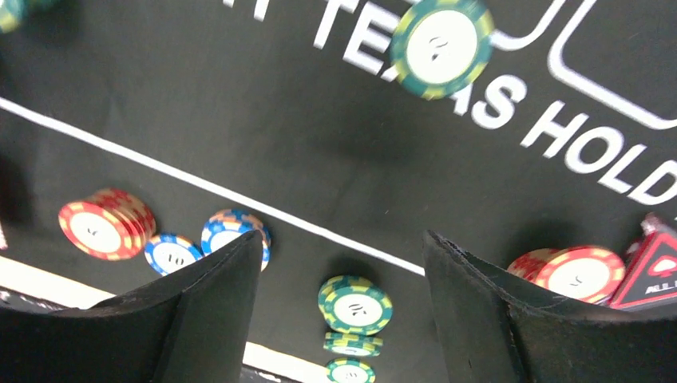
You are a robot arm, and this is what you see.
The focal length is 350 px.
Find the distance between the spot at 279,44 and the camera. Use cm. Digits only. 14.8
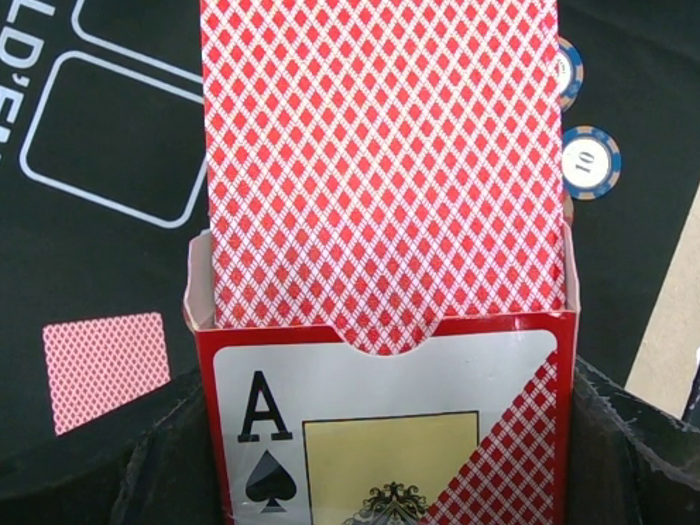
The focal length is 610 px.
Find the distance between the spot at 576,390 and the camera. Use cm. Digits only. 10.7
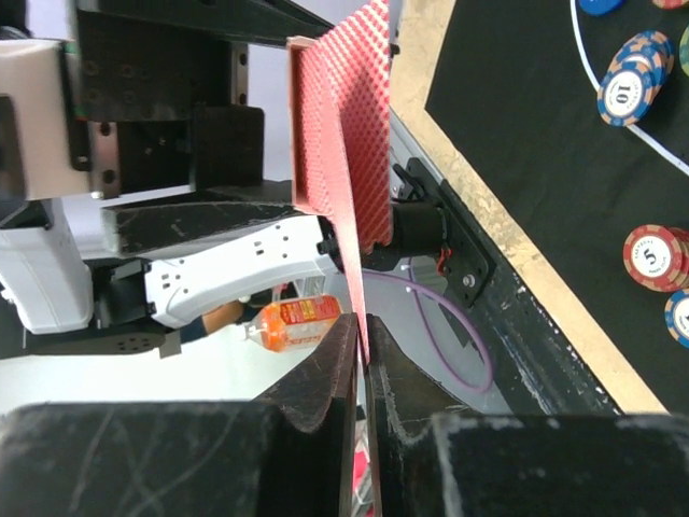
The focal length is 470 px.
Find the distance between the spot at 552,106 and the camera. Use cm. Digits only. 37.4
